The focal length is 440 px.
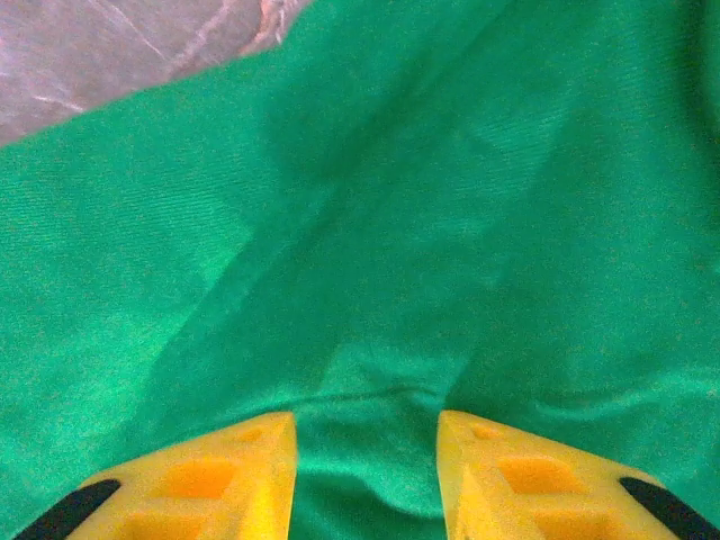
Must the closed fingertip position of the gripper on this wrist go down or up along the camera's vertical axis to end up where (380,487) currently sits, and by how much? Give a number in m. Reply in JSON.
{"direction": "down", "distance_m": 0.019}

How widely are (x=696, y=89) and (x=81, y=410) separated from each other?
16.0cm

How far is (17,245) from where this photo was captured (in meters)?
0.105

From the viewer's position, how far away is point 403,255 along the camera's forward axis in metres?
0.101

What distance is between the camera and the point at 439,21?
91 mm

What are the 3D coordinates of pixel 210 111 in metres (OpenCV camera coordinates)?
(-0.035, -0.035, 0.099)

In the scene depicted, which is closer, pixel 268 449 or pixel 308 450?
pixel 268 449

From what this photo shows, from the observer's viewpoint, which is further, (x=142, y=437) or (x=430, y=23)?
(x=142, y=437)

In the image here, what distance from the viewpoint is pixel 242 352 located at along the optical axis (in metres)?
0.105

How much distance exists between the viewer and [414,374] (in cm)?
10.3

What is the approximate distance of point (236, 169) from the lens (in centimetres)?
9.9

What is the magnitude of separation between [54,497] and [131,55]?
0.115 m

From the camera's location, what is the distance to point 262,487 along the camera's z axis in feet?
0.215

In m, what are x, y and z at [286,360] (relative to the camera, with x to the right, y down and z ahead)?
(-0.018, 0.022, 0.104)

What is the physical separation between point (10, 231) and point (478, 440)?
115 millimetres

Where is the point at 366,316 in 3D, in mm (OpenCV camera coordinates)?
(0, 12, 102)

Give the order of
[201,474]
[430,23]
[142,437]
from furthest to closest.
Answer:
[142,437] > [430,23] > [201,474]

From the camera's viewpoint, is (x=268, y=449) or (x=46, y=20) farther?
(x=46, y=20)

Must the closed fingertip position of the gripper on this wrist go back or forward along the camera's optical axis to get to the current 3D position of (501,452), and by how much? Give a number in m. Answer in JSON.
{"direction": "back", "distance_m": 0.022}

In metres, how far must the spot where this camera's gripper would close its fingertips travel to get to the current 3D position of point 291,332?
0.028

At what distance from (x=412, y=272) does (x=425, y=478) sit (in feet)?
0.163

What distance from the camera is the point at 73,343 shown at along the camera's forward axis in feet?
0.356

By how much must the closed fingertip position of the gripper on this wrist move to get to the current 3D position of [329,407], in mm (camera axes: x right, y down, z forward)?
(-9, -1, 12)

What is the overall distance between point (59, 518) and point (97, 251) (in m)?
0.066

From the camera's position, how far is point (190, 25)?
0.100 meters

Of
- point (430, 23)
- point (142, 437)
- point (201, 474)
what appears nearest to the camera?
point (201, 474)

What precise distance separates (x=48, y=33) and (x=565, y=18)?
11.7cm
